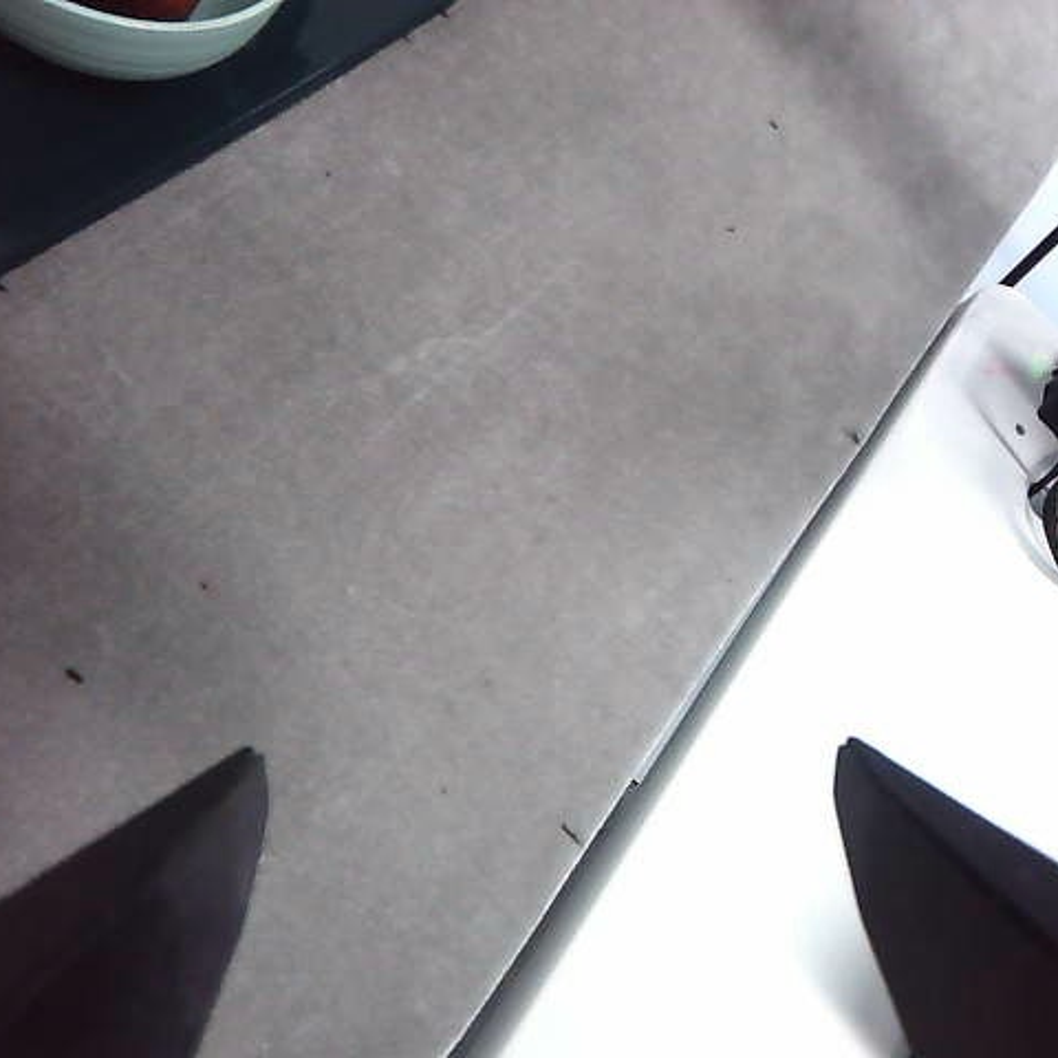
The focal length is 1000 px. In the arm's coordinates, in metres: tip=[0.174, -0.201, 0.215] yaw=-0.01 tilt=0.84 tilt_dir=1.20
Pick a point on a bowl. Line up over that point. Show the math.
Bowl: pixel (80, 38)
Going straight down, the gripper lands at: (313, 889)
Offset right in the image ≈ -0.097 m
Offset up in the image ≈ 0.223 m
Image right, in the arm's axes = (cos(yaw), sin(yaw)) = (cos(-0.01), sin(-0.01)) = (1.000, -0.010)
Image up, in the arm's axes = (-sin(yaw), cos(yaw)) = (0.010, 1.000)
Move = offset right × image right + offset up × image up = -0.097 × (1.000, -0.010) + 0.223 × (0.010, 1.000) = (-0.095, 0.224) m
New position = tip + move = (0.174, -0.201) + (-0.095, 0.224) = (0.079, 0.023) m
Length of the move = √((-0.095)² + 0.224²) = 0.243 m
Lined up to begin with (within 0.02 m)? 0.243 ≥ 0.02, so no
